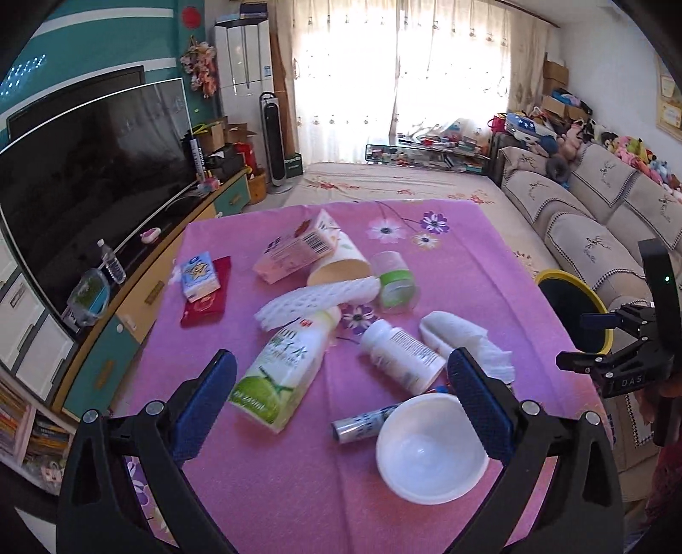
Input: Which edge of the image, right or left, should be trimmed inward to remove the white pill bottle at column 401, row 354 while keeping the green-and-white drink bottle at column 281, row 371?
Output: right
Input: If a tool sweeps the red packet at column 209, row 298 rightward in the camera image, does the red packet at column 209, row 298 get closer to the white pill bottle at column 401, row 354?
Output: yes
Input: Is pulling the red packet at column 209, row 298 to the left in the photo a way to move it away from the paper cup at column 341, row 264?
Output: yes
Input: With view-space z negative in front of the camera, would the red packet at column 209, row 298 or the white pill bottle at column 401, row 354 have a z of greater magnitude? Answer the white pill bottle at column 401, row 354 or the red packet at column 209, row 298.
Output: the red packet
